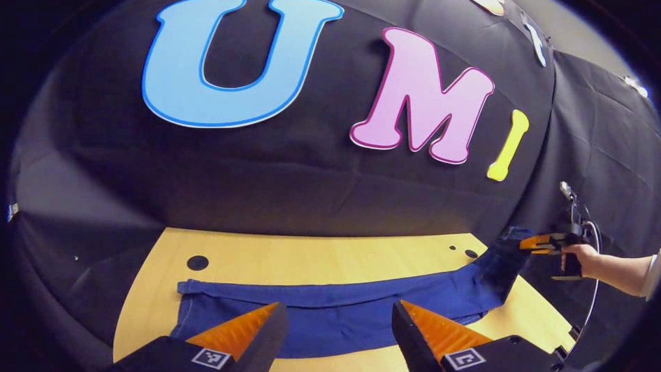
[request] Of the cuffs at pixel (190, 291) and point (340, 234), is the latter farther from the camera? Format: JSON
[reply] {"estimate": true}
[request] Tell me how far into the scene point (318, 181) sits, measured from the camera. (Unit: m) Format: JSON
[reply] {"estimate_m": 0.475}
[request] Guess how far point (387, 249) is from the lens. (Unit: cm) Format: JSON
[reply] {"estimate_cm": 59.3}
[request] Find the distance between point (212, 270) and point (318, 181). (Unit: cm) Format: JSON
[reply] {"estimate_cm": 32.2}
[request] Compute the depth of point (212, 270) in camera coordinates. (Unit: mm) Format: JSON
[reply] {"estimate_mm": 403}
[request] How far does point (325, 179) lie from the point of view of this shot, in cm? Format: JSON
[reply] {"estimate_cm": 47.5}
